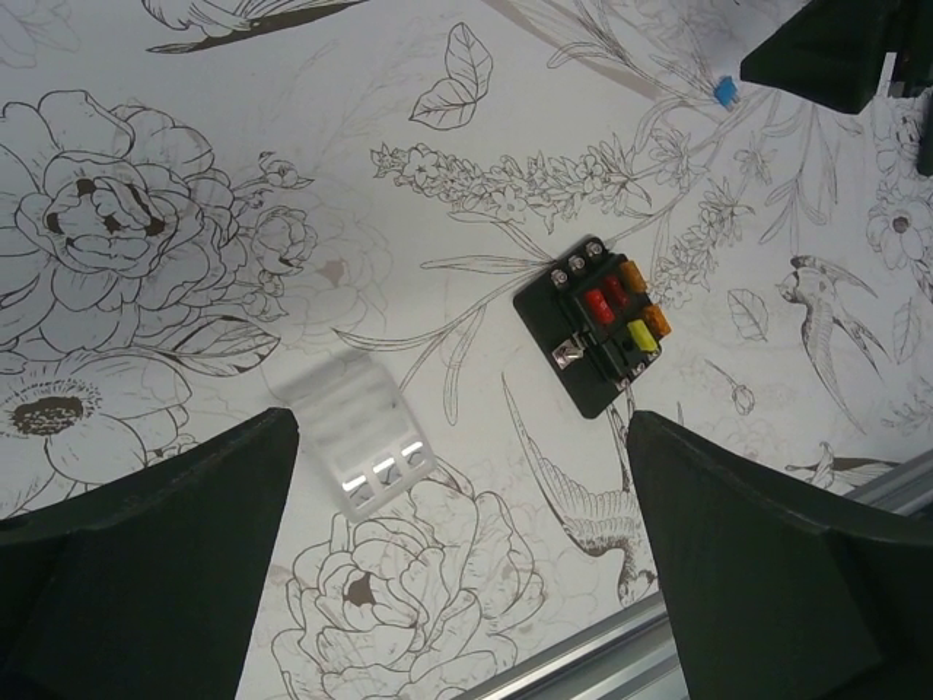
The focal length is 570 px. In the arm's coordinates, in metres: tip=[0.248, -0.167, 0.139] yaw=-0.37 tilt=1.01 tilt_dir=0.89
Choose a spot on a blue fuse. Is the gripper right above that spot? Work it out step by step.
Blue fuse: pixel (726, 94)
Going straight down, the gripper lands at: (344, 406)
Gap right in the image ≈ 0.267 m
Gap up in the image ≈ 0.209 m
Image right, in the arm's axes = (cos(yaw), sin(yaw)) = (cos(-0.37), sin(-0.37)) = (0.932, -0.362)
Image up, in the arm's axes = (-sin(yaw), cos(yaw)) = (0.362, 0.932)
Move = gap right * image right + gap up * image up = 0.267 * (0.932, -0.362) + 0.209 * (0.362, 0.932) = (0.325, 0.098) m
Goal = tip + move = (0.248, -0.167) + (0.325, 0.098) = (0.573, -0.069) m
Length of the move = sqrt(0.325^2 + 0.098^2) = 0.339 m
Lined up (within 0.02 m)? 0.339 >= 0.02, so no
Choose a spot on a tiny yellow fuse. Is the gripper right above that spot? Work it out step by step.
Tiny yellow fuse: pixel (639, 331)
Going straight down, the gripper lands at: (344, 406)
Gap right in the image ≈ 0.161 m
Gap up in the image ≈ 0.038 m
Image right, in the arm's axes = (cos(yaw), sin(yaw)) = (cos(-0.37), sin(-0.37)) = (0.932, -0.362)
Image up, in the arm's axes = (-sin(yaw), cos(yaw)) = (0.362, 0.932)
Move = gap right * image right + gap up * image up = 0.161 * (0.932, -0.362) + 0.038 * (0.362, 0.932) = (0.164, -0.023) m
Goal = tip + move = (0.248, -0.167) + (0.164, -0.023) = (0.412, -0.190) m
Length of the move = sqrt(0.164^2 + (-0.023)^2) = 0.166 m
Lined up (within 0.02 m)? 0.166 >= 0.02, so no
